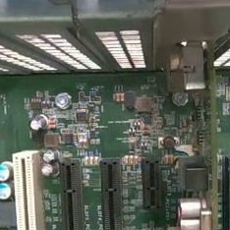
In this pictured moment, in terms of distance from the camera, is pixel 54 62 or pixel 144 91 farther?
pixel 144 91

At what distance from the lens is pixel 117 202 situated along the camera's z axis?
0.642ft

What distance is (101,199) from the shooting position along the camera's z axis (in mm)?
197

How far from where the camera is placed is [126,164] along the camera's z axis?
197 millimetres

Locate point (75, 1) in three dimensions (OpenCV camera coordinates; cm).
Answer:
(-0.8, -2.5, 9.0)

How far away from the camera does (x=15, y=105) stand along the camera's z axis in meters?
0.203

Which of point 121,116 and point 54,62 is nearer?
point 54,62

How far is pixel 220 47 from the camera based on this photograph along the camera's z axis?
135 millimetres

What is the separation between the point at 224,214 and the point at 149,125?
2.34 inches

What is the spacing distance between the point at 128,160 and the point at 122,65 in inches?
2.01

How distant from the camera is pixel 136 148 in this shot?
0.197 meters

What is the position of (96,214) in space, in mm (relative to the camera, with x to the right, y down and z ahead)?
(-9, 52, 199)

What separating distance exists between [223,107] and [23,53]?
0.336 ft

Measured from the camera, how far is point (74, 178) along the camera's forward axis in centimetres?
19.7

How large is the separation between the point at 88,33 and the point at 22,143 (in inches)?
4.38

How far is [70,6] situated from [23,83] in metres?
0.119

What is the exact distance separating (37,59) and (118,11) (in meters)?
0.070

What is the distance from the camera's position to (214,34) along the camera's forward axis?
0.349 feet

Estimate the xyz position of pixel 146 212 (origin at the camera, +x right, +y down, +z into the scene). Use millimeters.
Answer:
(16, 51, 196)

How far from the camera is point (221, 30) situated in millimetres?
102

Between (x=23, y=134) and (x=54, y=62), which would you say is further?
(x=23, y=134)
